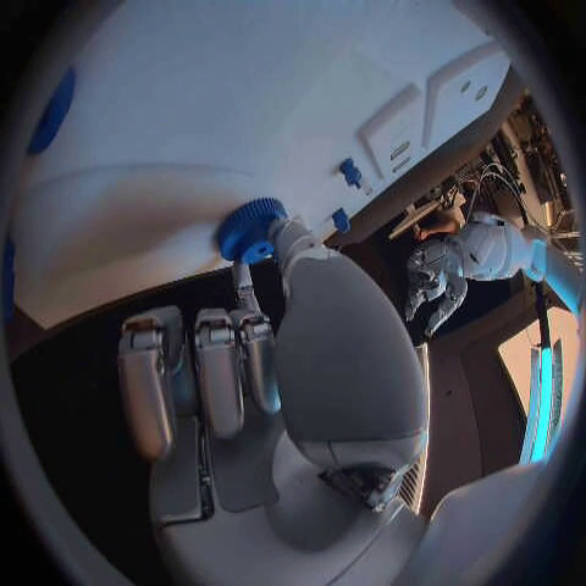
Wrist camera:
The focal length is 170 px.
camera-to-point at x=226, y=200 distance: 9.2cm.
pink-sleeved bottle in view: No.
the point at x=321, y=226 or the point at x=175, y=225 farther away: The point at x=321, y=226.
